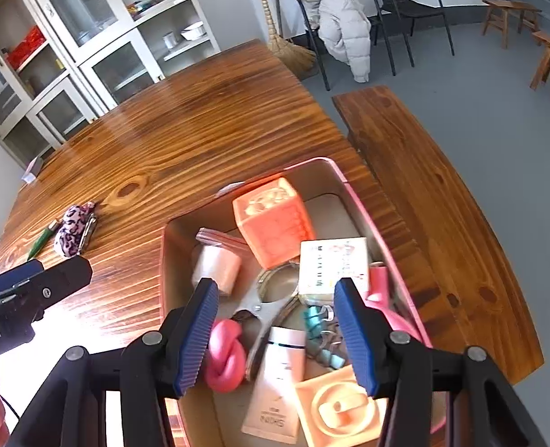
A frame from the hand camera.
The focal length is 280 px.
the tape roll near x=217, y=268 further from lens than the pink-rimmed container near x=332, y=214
No.
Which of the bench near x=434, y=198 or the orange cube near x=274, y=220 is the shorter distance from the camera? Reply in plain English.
The nearer to the camera, of the bench near x=434, y=198 and the orange cube near x=274, y=220, is the orange cube.
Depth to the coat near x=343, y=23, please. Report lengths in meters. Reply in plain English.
The camera sees the coat near x=343, y=23 at a depth of 1.278 meters.
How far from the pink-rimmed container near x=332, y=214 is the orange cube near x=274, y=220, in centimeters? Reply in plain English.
The vector from the orange cube near x=274, y=220 to the pink-rimmed container near x=332, y=214 has a length of 8.2 centimeters.
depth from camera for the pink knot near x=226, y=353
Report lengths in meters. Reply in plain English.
The depth of the pink knot near x=226, y=353 is 0.192 meters.
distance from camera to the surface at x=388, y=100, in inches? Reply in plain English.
The estimated depth of the surface at x=388, y=100 from the camera is 31.6 inches.
